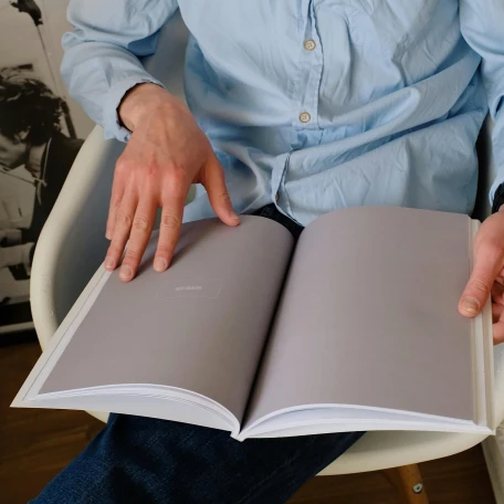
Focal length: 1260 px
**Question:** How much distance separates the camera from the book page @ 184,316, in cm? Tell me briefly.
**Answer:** The book page @ 184,316 lies at roughly 121 cm from the camera.

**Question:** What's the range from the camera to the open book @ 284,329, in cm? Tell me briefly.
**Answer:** The depth of the open book @ 284,329 is 122 cm.

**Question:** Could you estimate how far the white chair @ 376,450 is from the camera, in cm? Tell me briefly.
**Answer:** The estimated depth of the white chair @ 376,450 from the camera is 130 cm.

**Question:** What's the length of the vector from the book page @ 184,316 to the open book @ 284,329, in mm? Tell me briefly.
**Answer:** The book page @ 184,316 and the open book @ 284,329 sit about 98 mm from each other.

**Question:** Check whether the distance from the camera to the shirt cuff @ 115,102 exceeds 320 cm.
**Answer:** no

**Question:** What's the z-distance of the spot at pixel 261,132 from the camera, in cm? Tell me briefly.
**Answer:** The distance from the camera to the spot at pixel 261,132 is 146 cm.

